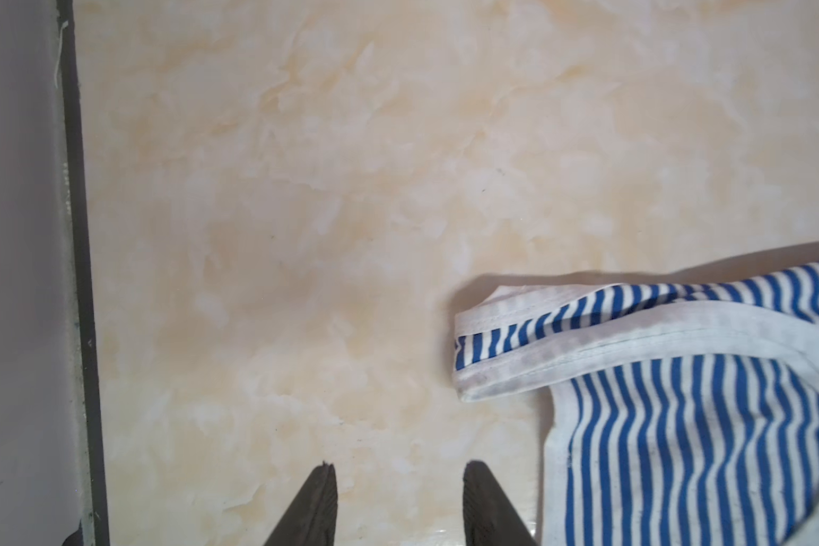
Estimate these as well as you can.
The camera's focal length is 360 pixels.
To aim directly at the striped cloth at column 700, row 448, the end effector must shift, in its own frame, down.
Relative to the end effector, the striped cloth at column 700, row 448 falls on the right.
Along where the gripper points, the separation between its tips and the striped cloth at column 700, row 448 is 0.064 metres.
